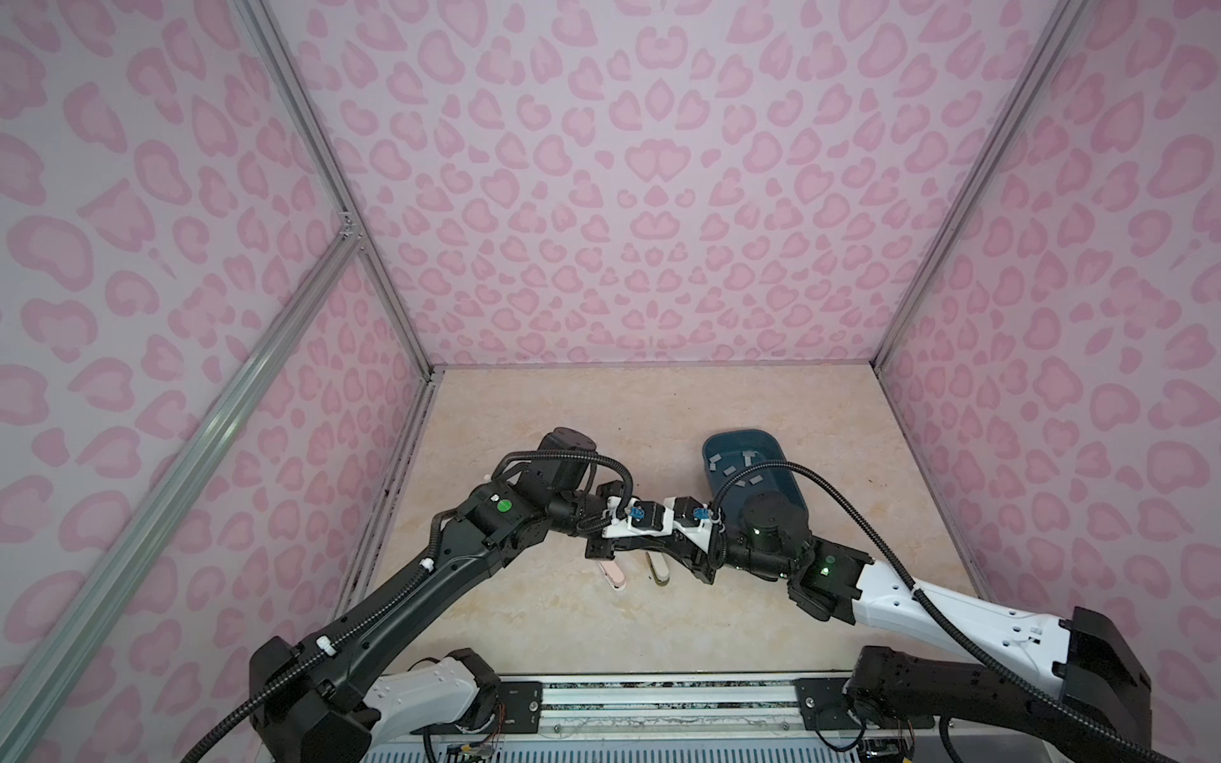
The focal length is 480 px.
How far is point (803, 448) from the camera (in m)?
1.070
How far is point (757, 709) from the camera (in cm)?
75.6
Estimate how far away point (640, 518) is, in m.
0.552
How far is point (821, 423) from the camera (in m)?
1.113
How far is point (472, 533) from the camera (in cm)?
49.3
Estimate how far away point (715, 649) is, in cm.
80.6
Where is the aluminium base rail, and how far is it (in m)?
(831, 708), 0.744 m
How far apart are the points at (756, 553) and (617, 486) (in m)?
0.198
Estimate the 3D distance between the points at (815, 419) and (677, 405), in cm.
32.6
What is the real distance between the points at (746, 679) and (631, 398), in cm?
63.6
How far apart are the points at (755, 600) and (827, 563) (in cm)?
33.0
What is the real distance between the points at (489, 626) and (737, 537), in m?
0.489
